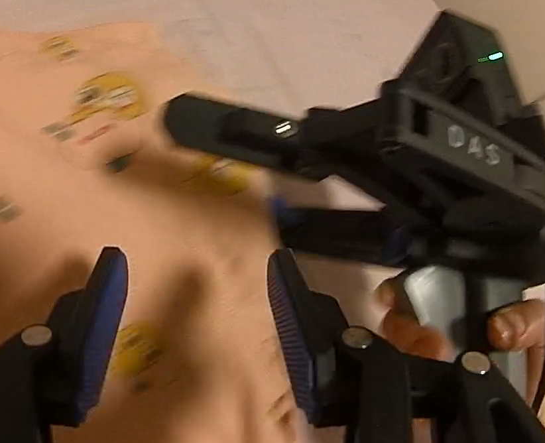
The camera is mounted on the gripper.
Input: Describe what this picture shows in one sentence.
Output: A wrist or hand-held gripper camera looks down at a peach fabric item with yellow cartoon-like prints on a pale surface, while a second black gripper device held by a hand reaches in from the right.
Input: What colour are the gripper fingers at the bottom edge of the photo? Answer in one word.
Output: Black
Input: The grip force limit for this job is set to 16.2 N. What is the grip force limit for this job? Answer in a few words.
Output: 16.2 N
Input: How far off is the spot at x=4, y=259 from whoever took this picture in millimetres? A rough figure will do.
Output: Approximately 116 millimeters
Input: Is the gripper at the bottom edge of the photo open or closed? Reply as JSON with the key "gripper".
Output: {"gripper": "open"}
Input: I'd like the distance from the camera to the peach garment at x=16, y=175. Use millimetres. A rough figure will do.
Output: Approximately 128 millimeters
